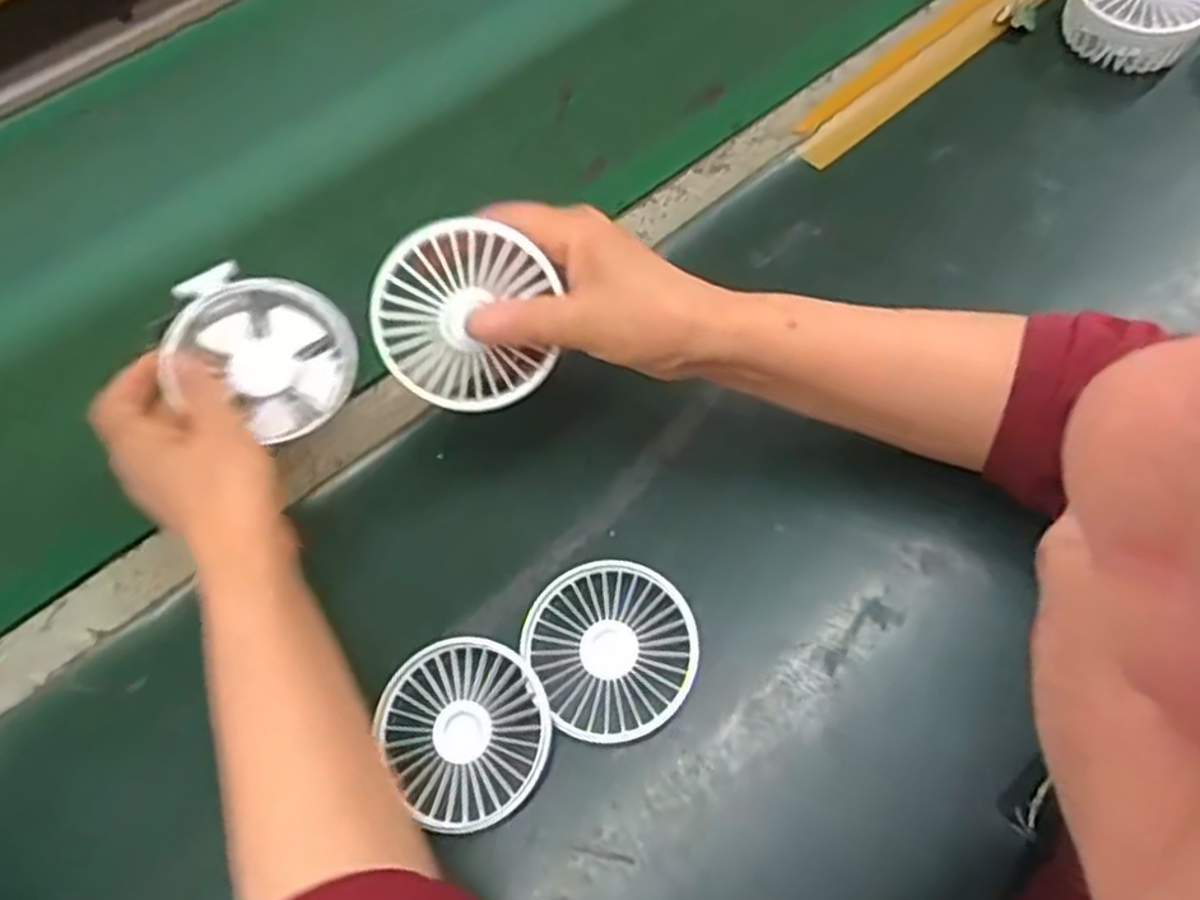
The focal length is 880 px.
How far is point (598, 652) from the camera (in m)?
0.446
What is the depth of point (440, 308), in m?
0.407
